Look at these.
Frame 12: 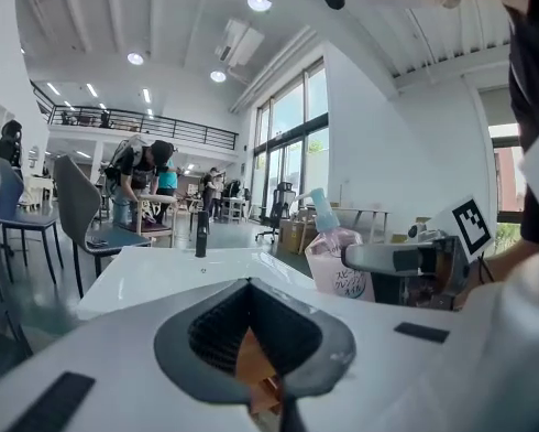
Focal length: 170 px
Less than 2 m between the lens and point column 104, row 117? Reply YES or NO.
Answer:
NO.
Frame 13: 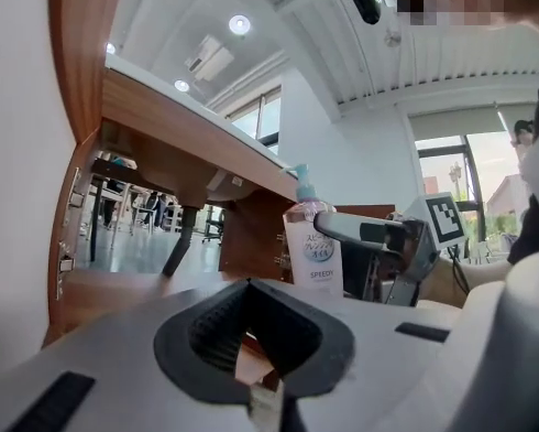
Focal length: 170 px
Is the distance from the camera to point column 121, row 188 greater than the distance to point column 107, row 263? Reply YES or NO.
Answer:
YES.
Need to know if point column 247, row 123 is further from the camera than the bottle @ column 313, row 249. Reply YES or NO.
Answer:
YES.
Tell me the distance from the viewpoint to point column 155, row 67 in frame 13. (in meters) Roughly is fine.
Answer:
3.6 m.
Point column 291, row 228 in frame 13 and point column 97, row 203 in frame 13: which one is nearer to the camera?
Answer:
Point column 291, row 228 in frame 13.
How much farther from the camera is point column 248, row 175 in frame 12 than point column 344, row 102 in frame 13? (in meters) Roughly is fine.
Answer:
3.1 m.
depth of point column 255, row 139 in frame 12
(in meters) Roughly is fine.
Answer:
5.5 m.
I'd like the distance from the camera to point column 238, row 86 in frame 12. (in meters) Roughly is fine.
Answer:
5.1 m.
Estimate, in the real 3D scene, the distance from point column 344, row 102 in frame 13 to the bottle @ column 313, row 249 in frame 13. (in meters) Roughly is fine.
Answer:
3.2 m.
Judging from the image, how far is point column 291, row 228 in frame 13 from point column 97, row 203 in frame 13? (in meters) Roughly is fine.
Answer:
0.9 m.
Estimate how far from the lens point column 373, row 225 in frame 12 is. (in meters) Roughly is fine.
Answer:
1.7 m.
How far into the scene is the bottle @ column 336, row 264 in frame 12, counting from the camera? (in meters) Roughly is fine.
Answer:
0.2 m.
